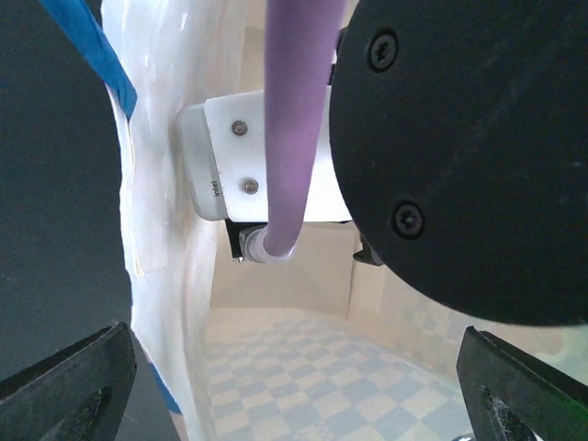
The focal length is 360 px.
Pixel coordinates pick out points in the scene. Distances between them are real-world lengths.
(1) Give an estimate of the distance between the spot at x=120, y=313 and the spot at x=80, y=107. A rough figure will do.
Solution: approx. 0.19 m
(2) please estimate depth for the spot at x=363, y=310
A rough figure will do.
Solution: approx. 0.35 m
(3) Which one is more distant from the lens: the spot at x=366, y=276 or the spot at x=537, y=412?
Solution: the spot at x=366, y=276
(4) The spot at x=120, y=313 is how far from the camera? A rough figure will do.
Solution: approx. 0.32 m
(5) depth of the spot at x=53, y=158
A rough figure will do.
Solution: approx. 0.31 m
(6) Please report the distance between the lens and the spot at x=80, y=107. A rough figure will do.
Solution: approx. 0.31 m
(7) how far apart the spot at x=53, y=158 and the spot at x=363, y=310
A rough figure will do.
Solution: approx. 0.31 m
